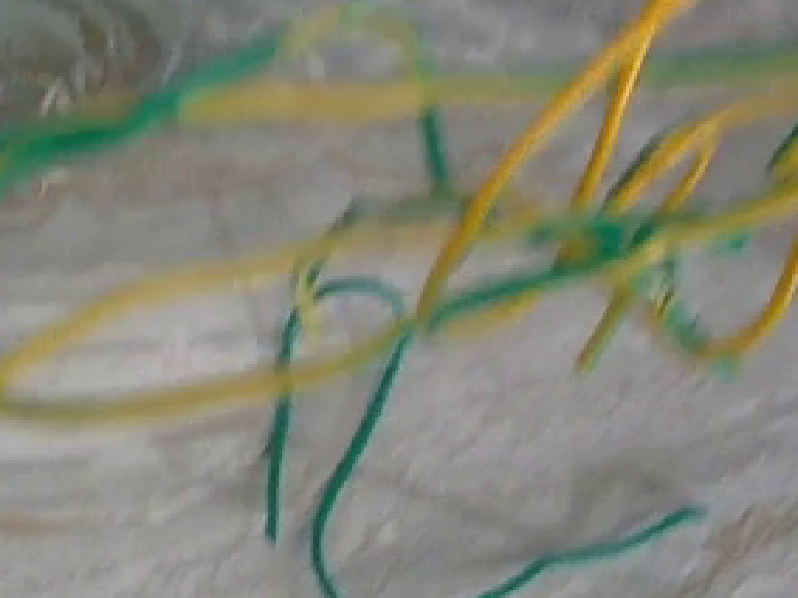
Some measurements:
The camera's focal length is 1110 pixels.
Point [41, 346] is 0 cm above the counter.
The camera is 28 cm above the counter.
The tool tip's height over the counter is 19 cm.
